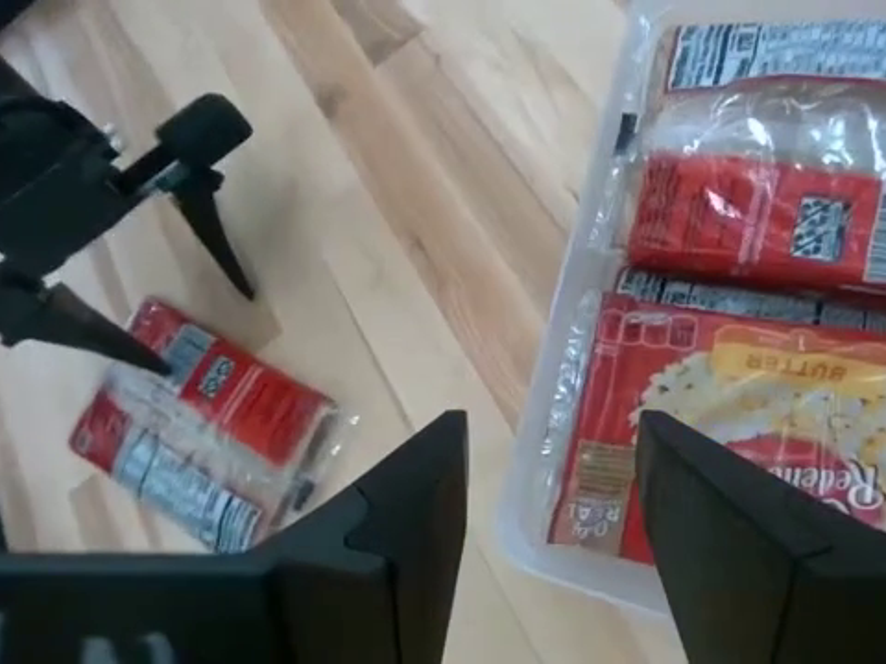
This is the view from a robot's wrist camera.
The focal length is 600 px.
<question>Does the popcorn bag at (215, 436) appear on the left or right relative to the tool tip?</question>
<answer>left</answer>
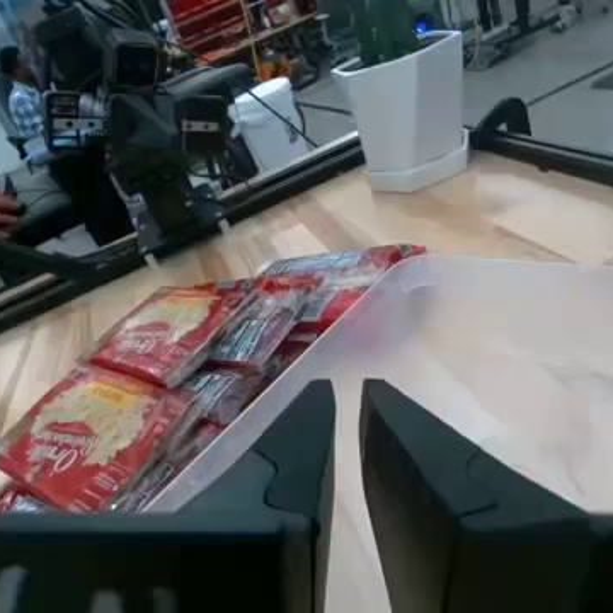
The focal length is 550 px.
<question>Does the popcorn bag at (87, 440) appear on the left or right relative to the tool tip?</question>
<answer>left</answer>
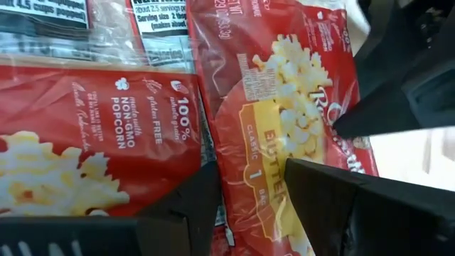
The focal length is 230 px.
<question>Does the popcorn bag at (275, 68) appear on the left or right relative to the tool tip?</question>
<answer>right</answer>
